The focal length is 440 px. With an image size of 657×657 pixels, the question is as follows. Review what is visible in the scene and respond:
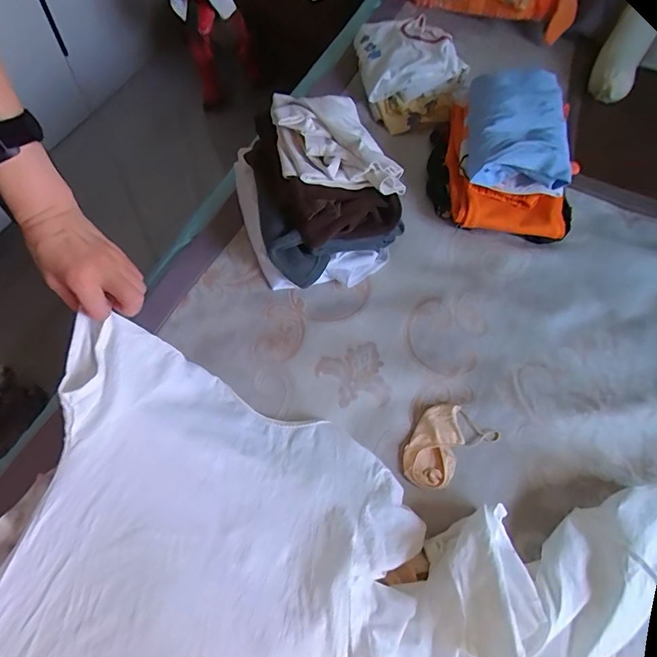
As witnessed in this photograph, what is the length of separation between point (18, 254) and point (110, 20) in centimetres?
85.2

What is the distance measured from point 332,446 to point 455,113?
0.605 m

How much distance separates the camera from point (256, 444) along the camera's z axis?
51.6 centimetres

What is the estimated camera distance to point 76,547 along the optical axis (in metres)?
0.385

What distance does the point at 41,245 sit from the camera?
0.407m

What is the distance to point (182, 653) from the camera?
0.352 meters

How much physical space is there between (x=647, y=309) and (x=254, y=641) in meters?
0.704

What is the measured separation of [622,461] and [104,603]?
1.990ft

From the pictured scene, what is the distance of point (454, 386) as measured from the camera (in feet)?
1.966

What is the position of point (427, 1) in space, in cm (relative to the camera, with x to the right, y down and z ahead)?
(22.9, -75.3, 100.5)

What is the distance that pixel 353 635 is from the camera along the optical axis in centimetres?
41.3

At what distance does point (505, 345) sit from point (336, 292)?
0.258m

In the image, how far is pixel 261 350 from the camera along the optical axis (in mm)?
616

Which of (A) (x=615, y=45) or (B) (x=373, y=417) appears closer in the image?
(B) (x=373, y=417)

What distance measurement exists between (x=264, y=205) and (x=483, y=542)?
0.491m

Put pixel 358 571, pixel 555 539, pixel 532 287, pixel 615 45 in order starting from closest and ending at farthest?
pixel 358 571 → pixel 555 539 → pixel 532 287 → pixel 615 45

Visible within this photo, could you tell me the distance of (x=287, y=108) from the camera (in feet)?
1.990

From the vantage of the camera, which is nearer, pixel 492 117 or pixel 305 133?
pixel 305 133

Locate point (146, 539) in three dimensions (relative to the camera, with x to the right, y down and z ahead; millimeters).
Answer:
(-163, 189, 391)

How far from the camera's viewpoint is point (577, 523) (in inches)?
19.37

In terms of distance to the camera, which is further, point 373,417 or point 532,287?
point 532,287

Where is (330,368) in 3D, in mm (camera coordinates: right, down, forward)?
(2, 56, 605)

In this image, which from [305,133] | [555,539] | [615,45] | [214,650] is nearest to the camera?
[214,650]
